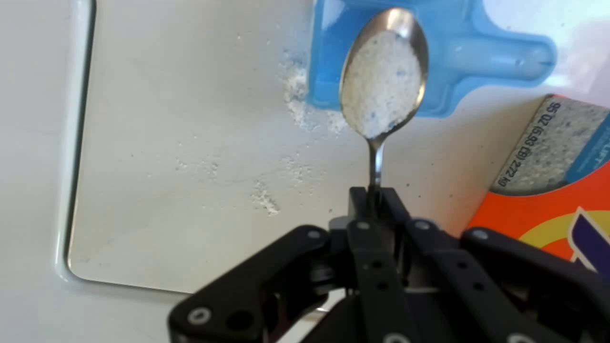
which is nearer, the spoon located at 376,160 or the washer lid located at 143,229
The spoon.
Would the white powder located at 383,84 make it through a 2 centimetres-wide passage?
No.
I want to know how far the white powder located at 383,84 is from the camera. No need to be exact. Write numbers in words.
Fifteen centimetres.
